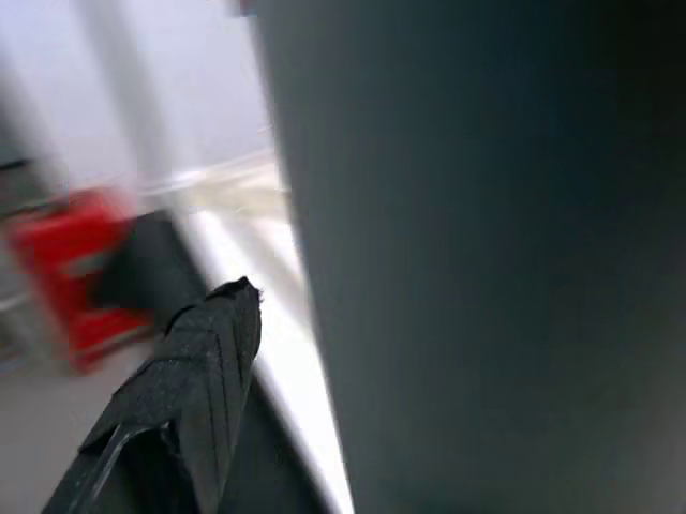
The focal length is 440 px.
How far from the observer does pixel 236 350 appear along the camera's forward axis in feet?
0.269

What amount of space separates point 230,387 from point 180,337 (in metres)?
0.012

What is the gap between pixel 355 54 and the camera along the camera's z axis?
7.0 cm

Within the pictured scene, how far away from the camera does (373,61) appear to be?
6.8cm

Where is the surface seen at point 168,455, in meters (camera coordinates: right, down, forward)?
(-0.024, 0.028, 0.059)

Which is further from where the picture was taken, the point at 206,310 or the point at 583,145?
the point at 206,310

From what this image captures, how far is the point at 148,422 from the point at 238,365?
0.076 feet

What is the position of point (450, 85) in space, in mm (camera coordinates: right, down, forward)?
(16, -24, 62)

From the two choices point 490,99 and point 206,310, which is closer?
point 490,99

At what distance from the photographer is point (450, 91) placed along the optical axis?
2.46 inches

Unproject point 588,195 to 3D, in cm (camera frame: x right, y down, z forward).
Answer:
(3.3, -0.7, 5.8)

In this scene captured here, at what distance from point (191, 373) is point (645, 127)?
0.231 feet

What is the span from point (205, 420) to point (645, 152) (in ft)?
0.231

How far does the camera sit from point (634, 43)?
0.048 meters

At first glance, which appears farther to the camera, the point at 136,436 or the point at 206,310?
the point at 206,310

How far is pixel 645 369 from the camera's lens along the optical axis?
0.065 metres

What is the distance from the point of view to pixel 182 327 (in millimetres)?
79

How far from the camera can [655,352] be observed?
0.208 ft

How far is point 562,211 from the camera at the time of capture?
61 mm

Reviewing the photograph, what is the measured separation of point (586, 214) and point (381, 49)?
0.039 meters
